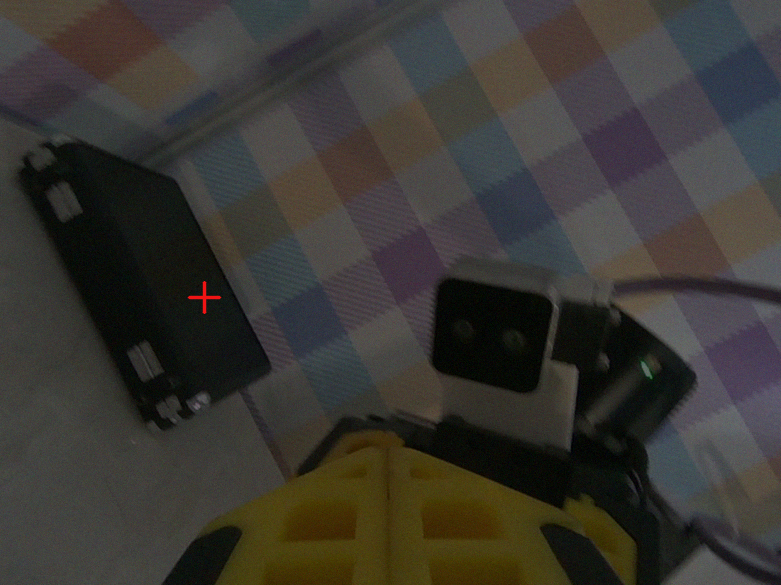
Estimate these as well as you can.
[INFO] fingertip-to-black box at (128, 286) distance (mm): 424
